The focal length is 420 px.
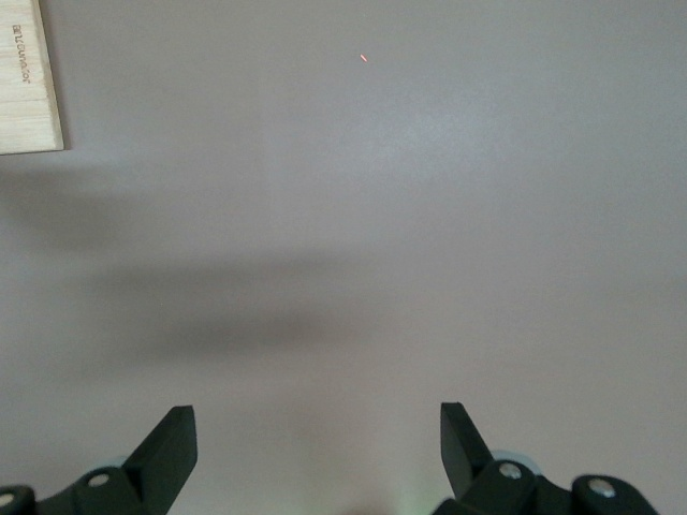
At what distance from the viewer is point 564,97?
0.545 meters

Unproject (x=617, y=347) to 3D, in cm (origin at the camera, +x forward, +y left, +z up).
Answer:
(59.8, -39.4, -12.8)

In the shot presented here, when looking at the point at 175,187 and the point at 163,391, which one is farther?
the point at 163,391

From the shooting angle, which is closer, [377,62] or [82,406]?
[377,62]

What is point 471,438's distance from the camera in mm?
121

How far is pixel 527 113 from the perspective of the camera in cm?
54.9

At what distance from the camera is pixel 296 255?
0.586 m

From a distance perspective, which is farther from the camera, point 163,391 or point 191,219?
point 163,391

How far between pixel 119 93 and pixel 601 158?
65.6 cm

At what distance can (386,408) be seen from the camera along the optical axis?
2.035ft

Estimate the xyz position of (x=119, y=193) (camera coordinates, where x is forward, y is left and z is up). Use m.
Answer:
(0.575, 0.316, 0.091)

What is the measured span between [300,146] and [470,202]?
24.5 cm

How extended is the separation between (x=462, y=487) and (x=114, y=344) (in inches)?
24.45

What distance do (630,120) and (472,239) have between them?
0.848ft

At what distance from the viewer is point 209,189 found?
1.878 ft

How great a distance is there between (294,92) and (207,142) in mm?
135

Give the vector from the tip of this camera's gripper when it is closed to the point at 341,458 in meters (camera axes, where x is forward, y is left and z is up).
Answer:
(0.471, -0.004, -0.247)

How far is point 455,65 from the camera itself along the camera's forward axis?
0.542 meters

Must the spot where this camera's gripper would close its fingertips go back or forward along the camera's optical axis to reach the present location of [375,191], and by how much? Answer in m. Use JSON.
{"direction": "forward", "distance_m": 0.406}

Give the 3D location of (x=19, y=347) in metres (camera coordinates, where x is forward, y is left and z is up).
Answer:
(0.613, 0.486, -0.131)

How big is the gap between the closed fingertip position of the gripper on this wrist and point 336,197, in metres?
0.433

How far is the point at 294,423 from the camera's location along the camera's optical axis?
0.627 meters

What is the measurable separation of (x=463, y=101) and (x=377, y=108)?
11.4cm

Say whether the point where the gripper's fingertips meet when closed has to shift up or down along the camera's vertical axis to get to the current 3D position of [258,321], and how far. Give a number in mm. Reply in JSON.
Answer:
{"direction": "down", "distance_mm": 30}

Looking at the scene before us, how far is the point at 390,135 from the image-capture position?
558 millimetres
